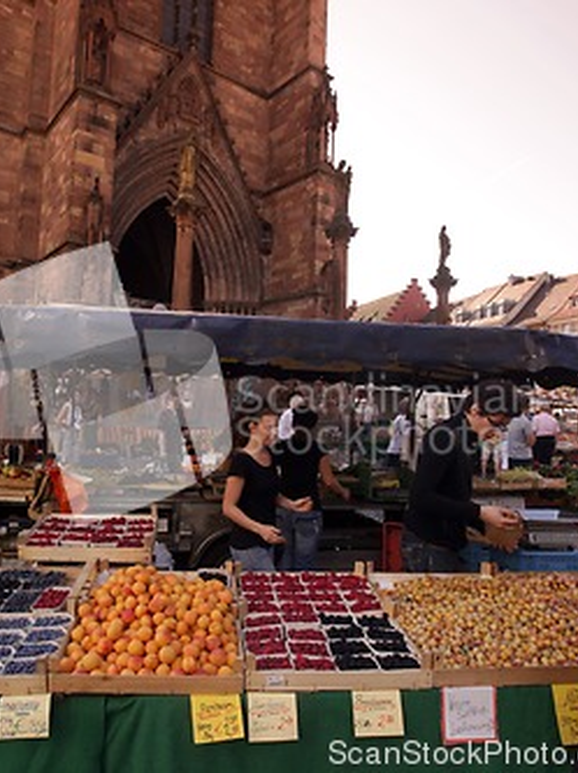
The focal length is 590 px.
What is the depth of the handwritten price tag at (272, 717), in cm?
258.1
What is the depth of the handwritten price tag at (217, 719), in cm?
256.2
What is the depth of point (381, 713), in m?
2.625
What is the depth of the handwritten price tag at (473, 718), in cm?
268.9
